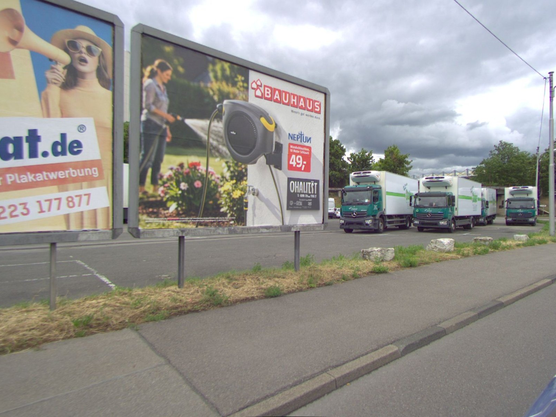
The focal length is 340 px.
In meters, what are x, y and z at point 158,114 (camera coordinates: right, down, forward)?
(-1.65, -1.26, 4.83)

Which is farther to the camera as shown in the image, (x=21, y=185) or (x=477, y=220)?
(x=477, y=220)

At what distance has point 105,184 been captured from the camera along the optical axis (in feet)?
14.6

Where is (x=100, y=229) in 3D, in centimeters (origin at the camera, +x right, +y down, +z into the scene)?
(-221, 25, 438)

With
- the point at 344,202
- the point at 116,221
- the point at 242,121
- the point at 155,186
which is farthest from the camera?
the point at 344,202

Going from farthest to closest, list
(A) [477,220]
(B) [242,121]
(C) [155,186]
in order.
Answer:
(A) [477,220] > (B) [242,121] > (C) [155,186]

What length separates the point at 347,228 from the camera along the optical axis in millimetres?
22936

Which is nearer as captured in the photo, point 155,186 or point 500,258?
point 155,186

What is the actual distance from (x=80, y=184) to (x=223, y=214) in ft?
6.55

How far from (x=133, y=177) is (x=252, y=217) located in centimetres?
201

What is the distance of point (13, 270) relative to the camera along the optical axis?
7.62m

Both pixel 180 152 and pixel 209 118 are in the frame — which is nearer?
pixel 180 152

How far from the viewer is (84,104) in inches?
169

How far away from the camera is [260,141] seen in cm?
592

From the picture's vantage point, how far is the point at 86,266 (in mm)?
8302

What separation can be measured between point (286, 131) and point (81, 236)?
3.65 metres

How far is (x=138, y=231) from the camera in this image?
466 centimetres

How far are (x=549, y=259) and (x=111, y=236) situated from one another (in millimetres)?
11139

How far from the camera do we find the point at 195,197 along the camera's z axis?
17.0 ft

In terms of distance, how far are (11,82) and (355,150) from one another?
68.7 meters

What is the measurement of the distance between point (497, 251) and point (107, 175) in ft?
35.8

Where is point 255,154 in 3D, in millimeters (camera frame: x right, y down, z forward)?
(-385, -882, 5861)

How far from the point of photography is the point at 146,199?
4765 millimetres
